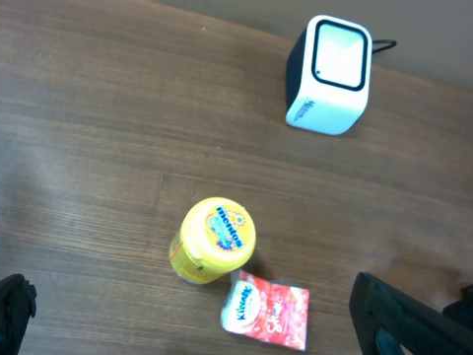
(1) Looking at the image, is the red-and-white packet situated on the gripper's left or right?
Solution: right
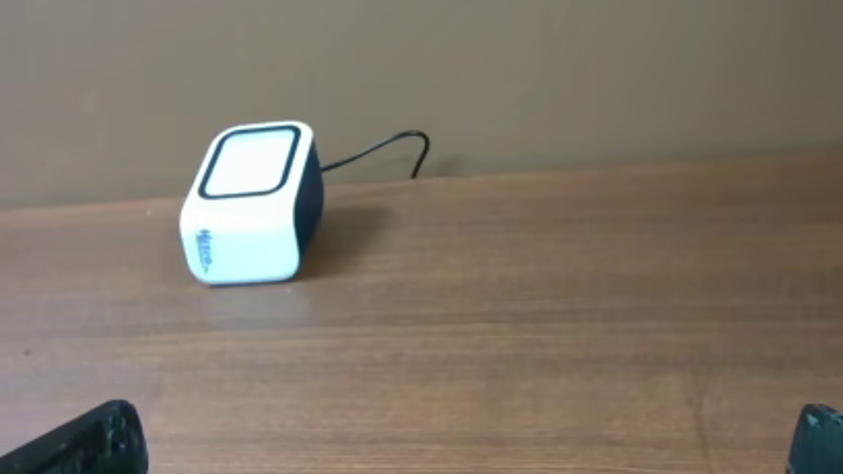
(2) Looking at the image, is the white box-shaped scanner situated on the gripper's left or right?
Solution: left
